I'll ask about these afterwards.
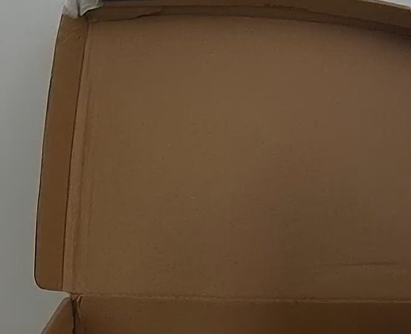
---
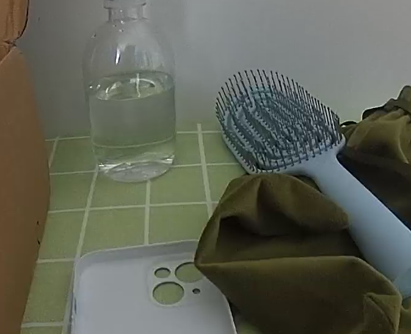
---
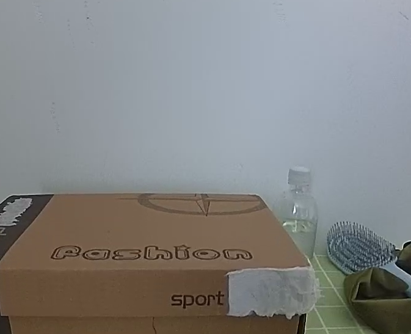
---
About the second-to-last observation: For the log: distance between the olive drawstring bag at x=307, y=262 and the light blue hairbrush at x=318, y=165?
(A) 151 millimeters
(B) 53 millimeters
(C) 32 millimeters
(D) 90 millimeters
(D)
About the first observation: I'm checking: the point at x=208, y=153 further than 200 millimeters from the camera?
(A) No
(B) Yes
(B)
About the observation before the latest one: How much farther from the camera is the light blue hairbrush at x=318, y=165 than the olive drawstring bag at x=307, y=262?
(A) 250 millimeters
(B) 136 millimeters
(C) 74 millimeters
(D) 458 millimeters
(C)
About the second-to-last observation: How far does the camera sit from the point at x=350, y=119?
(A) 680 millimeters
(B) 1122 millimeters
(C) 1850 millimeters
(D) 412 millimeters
(D)
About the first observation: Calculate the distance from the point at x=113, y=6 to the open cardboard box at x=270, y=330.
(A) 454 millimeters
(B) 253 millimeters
(B)
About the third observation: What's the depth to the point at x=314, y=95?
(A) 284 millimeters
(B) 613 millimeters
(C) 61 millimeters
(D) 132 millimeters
(B)
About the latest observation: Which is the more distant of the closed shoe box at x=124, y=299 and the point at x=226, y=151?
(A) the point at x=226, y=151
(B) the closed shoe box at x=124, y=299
(A)
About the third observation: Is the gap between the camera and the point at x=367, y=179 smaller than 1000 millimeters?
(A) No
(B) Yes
(B)
